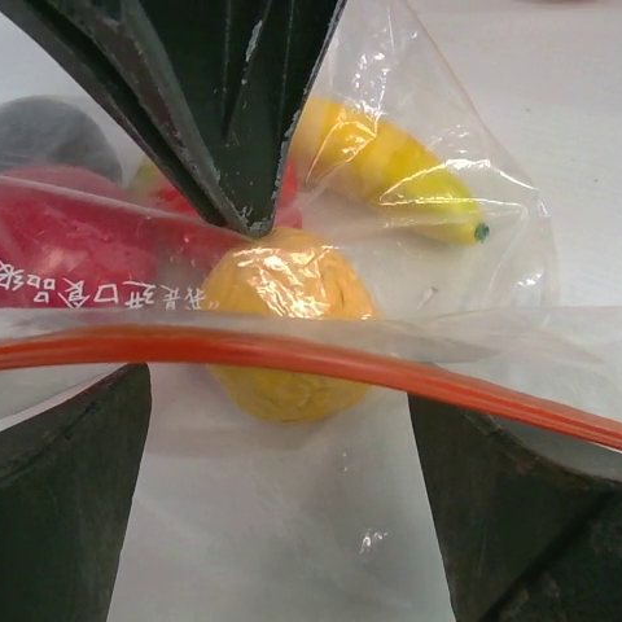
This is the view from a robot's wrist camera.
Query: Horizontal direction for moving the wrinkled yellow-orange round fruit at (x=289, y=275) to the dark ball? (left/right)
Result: left
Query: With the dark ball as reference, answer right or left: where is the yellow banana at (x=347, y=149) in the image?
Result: right
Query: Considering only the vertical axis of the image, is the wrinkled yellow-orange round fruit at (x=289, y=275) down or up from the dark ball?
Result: down
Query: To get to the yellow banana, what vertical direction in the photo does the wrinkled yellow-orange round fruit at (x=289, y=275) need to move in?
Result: up
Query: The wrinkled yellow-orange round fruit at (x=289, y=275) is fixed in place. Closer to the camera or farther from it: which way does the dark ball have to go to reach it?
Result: closer
